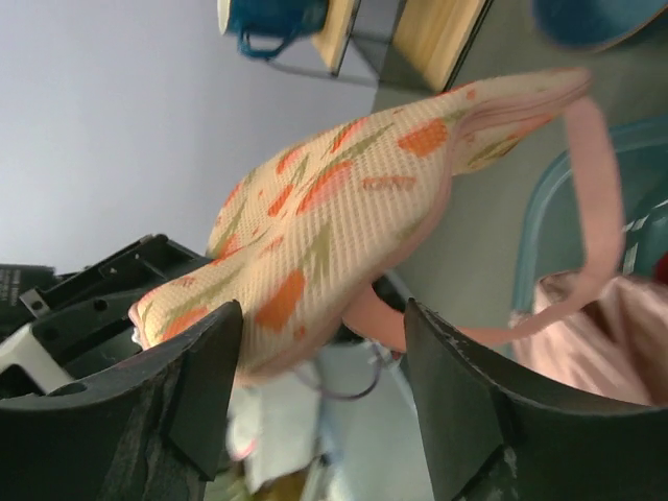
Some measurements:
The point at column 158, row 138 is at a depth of 67 cm.
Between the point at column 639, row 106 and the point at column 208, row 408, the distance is 38 cm.
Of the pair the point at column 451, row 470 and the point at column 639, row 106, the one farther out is the point at column 639, row 106.
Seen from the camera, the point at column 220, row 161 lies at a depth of 73 cm.
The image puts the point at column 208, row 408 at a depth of 11 cm.
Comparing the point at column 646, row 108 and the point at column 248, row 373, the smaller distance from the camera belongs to the point at column 248, row 373.
